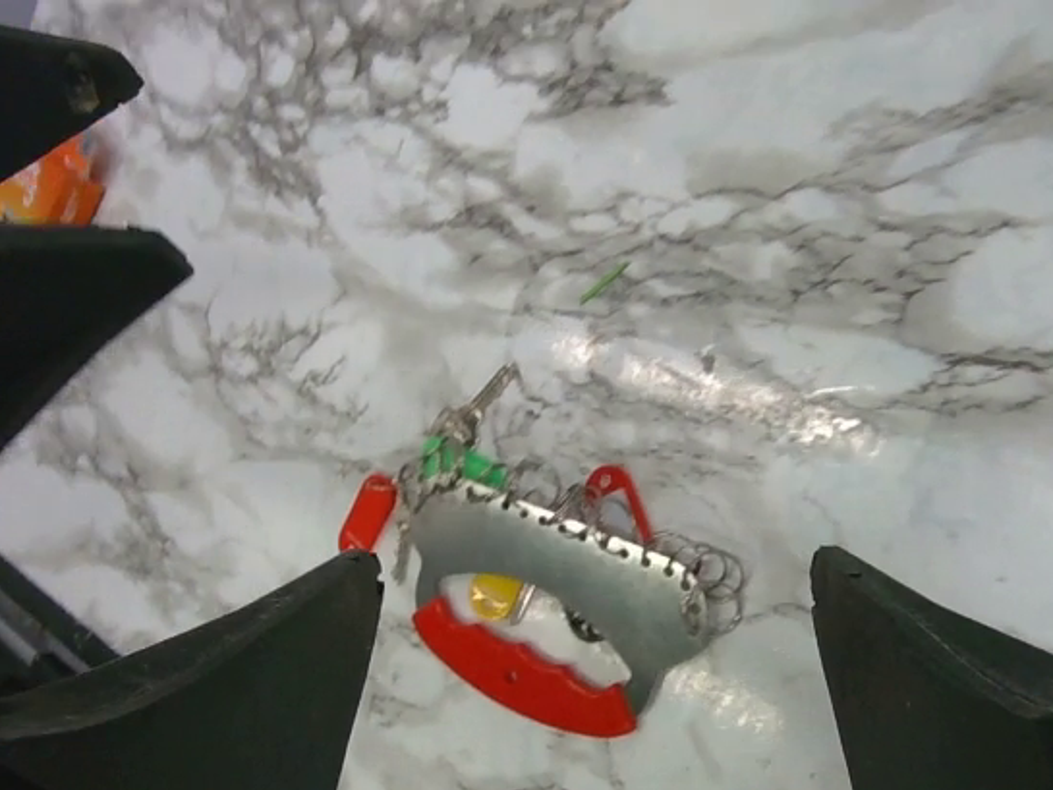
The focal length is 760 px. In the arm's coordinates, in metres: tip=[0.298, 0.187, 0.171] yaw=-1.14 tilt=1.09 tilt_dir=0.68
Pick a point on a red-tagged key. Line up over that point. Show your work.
Red-tagged key: pixel (366, 522)
Going straight down, the gripper lands at: (781, 579)
Offset right in the image: about -0.201 m
Offset up in the image: about 0.031 m
Image right, in the arm's axes = (cos(yaw), sin(yaw)) = (cos(-1.14), sin(-1.14)) = (0.418, -0.909)
Image up, in the arm's axes = (-sin(yaw), cos(yaw)) = (0.909, 0.418)
Move = offset right * image right + offset up * image up = -0.201 * (0.418, -0.909) + 0.031 * (0.909, 0.418) = (-0.056, 0.196) m
New position = tip + move = (0.298, 0.187) + (-0.056, 0.196) = (0.242, 0.383) m
Distance to move = sqrt((-0.056)^2 + 0.196^2) = 0.204 m
Lined up before moving (within 0.02 m)? 0.204 >= 0.02, so no
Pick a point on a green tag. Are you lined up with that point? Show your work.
Green tag: pixel (482, 468)
Going straight down, the gripper lands at: (781, 579)
Offset right in the image: about -0.136 m
Offset up in the image: about 0.054 m
Image right, in the arm's axes = (cos(yaw), sin(yaw)) = (cos(-1.14), sin(-1.14)) = (0.418, -0.909)
Image up, in the arm's axes = (-sin(yaw), cos(yaw)) = (0.909, 0.418)
Move = offset right * image right + offset up * image up = -0.136 * (0.418, -0.909) + 0.054 * (0.909, 0.418) = (-0.008, 0.146) m
New position = tip + move = (0.298, 0.187) + (-0.008, 0.146) = (0.290, 0.333) m
Distance to move = sqrt((-0.008)^2 + 0.146^2) = 0.146 m
Lined up (within 0.02 m)? 0.146 >= 0.02, so no
